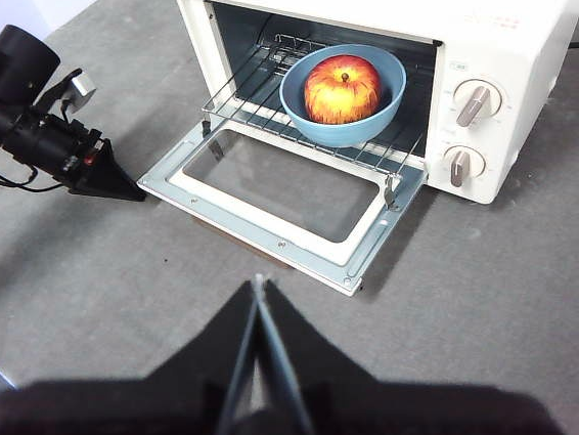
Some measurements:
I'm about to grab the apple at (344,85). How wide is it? About 7.1 centimeters
